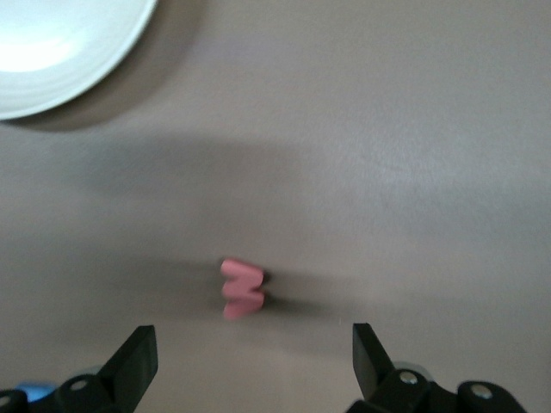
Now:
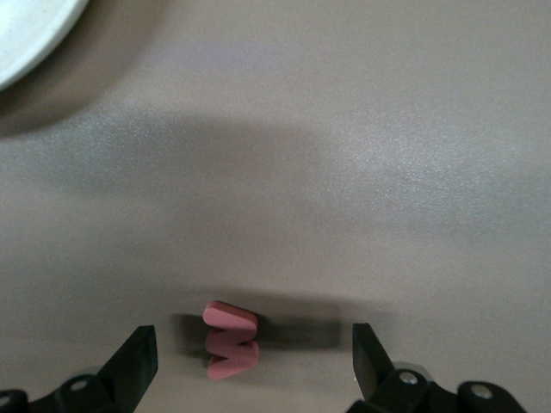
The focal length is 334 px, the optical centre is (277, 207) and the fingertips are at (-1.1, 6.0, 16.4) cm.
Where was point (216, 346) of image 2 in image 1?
[230, 292]
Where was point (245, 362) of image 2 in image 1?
[254, 304]
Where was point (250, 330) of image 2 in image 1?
[258, 280]
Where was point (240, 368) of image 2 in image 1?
[249, 309]
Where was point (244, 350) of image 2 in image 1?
[252, 295]
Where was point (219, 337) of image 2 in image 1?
[232, 286]
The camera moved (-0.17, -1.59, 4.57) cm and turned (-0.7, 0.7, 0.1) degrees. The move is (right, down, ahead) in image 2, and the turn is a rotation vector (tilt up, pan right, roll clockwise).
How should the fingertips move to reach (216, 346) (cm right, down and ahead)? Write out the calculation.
In image 1: (230, 292)
Lens distortion: small
Corrected for the turn = (230, 292) rotated by (0.7, -0.7, -0.1) degrees = (226, 288)
Shift in y = 288 - 346 = -58 px
Pixels from centre = 288 - 207 = 81 px
Depth = (focal length * move down - pixels from centre * move ahead) / shift = (334 * (-1.59) - 81 * 4.57) / (-58) = (-531.06 - 370.17) / (-58) = -901.23 / (-58) = 15.5 cm
Right of the camera = (x - centre x) * depth / focal length = (216 - 277) * 15.5 / 334 = -2.8 cm
Down from the camera = (y - centre y) * depth / focal length = (346 - 207) * 15.5 / 334 = 6.5 cm
From the fingertips = (right, down, depth) - fingertips = (-2.8, 6.5, 15.5) - (-1.1, 6.0, 16.4) = (-1.7, 0.5, -0.9) cm
Would the fingertips close on that exact spot? yes
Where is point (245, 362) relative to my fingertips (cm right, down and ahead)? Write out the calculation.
In image 1: (254, 304)
Lens distortion: small
Corrected for the turn = (254, 304) rotated by (0.7, -0.7, -0.1) degrees = (250, 300)
Shift in y = 300 - 362 = -62 px
Pixels from centre = 300 - 207 = 93 px
Depth = (focal length * move down - pixels from centre * move ahead) / shift = (334 * (-1.59) - 93 * 4.57) / (-62) = (-531.06 - 425.01) / (-62) = -956.07 / (-62) = 15.4 cm
Right of the camera = (x - centre x) * depth / focal length = (245 - 277) * 15.4 / 334 = -1.5 cm
Down from the camera = (y - centre y) * depth / focal length = (362 - 207) * 15.4 / 334 = 7.1 cm
From the fingertips = (right, down, depth) - fingertips = (-1.5, 7.1, 15.4) - (-1.1, 6.0, 16.4) = (-0.4, 1.1, -1.0) cm
Would the fingertips close on that exact spot? maybe
